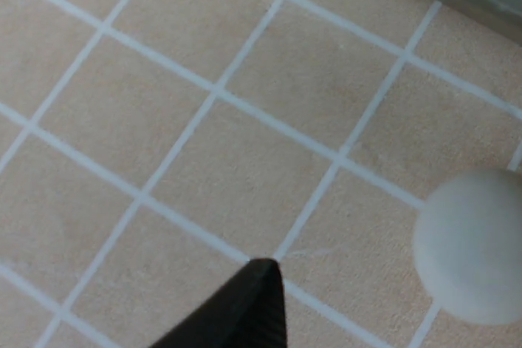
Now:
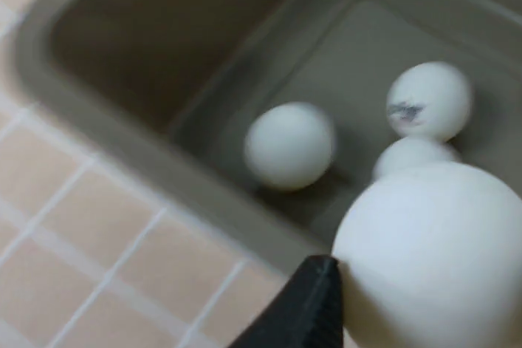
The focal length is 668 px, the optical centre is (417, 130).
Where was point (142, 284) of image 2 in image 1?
[264, 98]
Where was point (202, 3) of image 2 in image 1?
out of view
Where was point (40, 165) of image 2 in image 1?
out of view
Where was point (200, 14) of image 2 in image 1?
out of view
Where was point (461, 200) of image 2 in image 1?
moved
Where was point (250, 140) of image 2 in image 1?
out of view
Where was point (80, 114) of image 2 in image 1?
out of view
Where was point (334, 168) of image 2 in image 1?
out of view
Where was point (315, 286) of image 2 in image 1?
on the gripper
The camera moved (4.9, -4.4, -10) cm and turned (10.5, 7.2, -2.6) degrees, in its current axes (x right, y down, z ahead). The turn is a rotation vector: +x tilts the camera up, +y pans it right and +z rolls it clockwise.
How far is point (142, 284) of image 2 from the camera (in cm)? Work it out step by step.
Same point in image 1: (264, 98)
Lens distortion: small
Without the rotation = (264, 98) rotated by (-10.5, -7.2, 2.6) degrees = (170, 213)
Shift in y = 213 − 284 = -71 px
Pixels from centre = 213 − 130 = 83 px
Depth = (focal length × move down − pixels from centre × move ahead) ÷ shift = (668 × (-4.4) − 83 × (-10)) ÷ (-71) = (-2939.2 − (-830)) ÷ (-71) = -2109.2 ÷ (-71) = 29.7 cm
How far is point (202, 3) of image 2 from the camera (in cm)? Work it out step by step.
Same point in image 1: out of view, so can't triangulate
Estimated depth ≈ 33.1 cm
